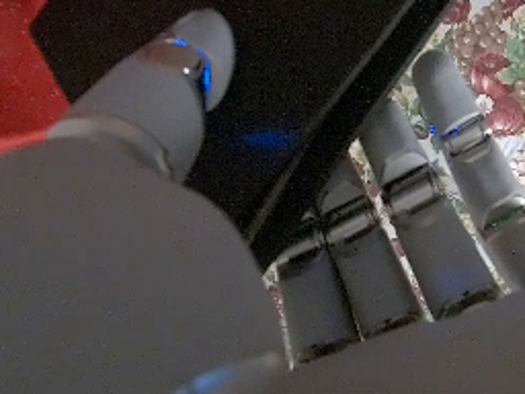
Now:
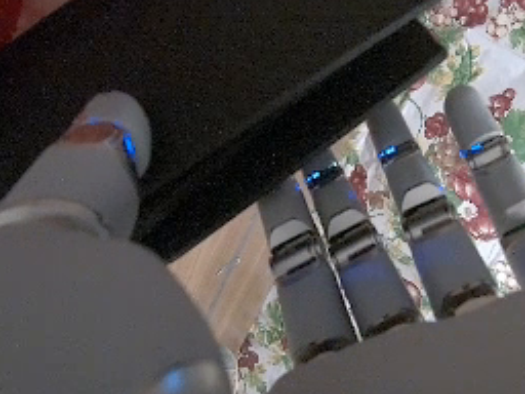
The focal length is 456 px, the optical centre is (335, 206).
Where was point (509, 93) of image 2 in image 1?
out of view
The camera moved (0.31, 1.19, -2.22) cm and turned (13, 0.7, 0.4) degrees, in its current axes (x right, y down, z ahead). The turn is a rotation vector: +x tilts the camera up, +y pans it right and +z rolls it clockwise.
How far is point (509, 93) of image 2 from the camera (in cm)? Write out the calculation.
Same point in image 1: out of view, so can't triangulate
Estimated depth ≈ 71.8 cm
